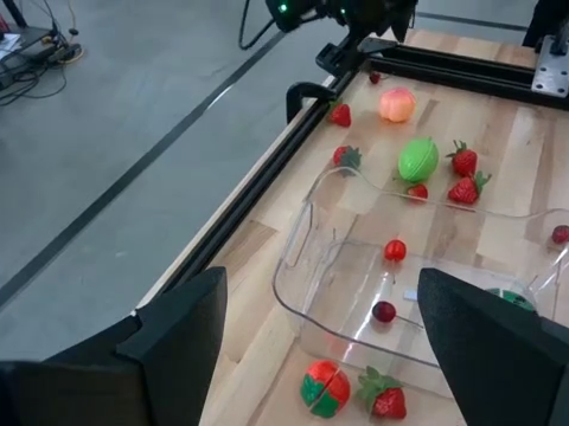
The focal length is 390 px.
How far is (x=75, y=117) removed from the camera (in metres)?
2.230

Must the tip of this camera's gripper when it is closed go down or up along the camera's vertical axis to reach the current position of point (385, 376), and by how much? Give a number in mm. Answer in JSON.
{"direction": "down", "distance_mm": 130}

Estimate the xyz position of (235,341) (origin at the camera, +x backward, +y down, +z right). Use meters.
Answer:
(-0.395, 0.133, -0.051)

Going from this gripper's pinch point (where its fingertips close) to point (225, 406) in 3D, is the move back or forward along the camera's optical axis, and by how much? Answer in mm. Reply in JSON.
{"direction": "forward", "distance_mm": 246}

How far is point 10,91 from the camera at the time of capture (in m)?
2.493

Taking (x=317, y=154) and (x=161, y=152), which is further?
(x=161, y=152)

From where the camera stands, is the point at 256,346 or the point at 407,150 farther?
the point at 407,150

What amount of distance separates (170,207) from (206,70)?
1151mm

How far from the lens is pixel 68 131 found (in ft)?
7.056

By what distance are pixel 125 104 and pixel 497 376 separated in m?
2.501

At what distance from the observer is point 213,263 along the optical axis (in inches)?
18.13

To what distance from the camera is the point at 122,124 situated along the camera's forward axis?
2.143 metres

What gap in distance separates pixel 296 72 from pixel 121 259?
147.8 centimetres

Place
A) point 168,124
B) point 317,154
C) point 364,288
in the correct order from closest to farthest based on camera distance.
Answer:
point 364,288
point 317,154
point 168,124

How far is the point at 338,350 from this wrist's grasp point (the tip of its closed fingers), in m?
0.297

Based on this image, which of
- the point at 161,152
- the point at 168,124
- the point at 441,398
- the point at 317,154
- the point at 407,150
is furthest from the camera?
the point at 168,124

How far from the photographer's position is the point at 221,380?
37.1cm

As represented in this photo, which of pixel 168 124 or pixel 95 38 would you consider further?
pixel 95 38

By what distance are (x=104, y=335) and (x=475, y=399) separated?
0.246 ft

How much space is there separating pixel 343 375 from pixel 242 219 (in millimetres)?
234

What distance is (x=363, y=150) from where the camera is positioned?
565 millimetres

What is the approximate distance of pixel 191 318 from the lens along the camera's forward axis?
0.253ft

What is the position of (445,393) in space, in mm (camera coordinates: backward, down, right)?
(-345, 165, 147)

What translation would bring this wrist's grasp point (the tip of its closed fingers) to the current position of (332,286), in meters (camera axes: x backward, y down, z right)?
(-0.317, 0.062, 0.042)

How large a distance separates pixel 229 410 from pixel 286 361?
6.9cm

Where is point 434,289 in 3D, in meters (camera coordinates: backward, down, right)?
(-0.096, 0.019, 0.038)

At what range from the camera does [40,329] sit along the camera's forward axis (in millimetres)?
1372
